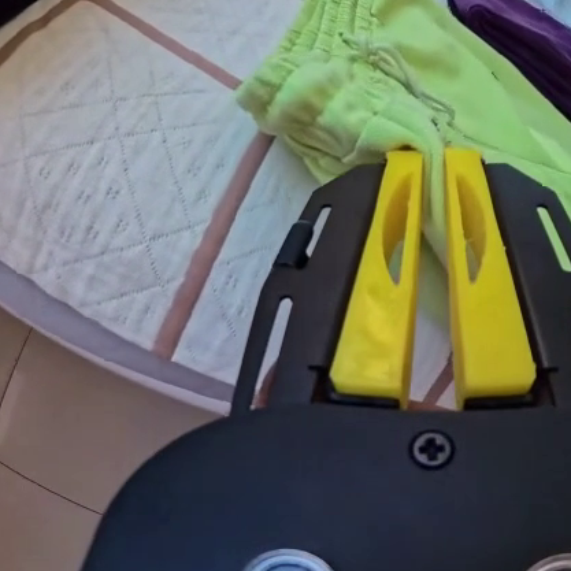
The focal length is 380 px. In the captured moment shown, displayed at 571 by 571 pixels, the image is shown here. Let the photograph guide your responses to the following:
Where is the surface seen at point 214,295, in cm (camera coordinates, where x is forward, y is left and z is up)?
(25.3, 4.5, -0.7)

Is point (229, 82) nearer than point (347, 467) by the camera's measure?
No

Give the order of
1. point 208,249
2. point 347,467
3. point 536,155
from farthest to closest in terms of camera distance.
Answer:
point 536,155
point 208,249
point 347,467

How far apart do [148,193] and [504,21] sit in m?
0.60

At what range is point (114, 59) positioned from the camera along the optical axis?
9.59 inches

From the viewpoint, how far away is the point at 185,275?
0.25m

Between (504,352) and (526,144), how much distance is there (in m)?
0.42

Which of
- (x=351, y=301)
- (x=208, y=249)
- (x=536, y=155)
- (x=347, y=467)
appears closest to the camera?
(x=347, y=467)

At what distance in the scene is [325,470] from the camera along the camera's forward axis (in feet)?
0.19

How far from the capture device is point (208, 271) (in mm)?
251

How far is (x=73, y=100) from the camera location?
0.23 meters

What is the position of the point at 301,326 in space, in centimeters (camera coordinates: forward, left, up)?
(8.1, -0.3, -0.8)

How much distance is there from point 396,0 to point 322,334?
0.48 meters

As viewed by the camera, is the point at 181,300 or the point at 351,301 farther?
the point at 181,300

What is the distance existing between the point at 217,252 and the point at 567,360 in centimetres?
21.7

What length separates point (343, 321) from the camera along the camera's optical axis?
8.2 centimetres

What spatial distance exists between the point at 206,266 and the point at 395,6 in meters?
0.39

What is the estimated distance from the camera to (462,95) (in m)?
0.36

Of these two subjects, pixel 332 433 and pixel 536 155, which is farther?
pixel 536 155

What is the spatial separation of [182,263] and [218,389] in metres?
0.09

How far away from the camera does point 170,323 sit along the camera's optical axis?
256 millimetres

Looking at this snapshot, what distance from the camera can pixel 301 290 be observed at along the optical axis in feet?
0.28

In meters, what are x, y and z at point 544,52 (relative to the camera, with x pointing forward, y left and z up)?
(0.468, -0.438, 0.389)
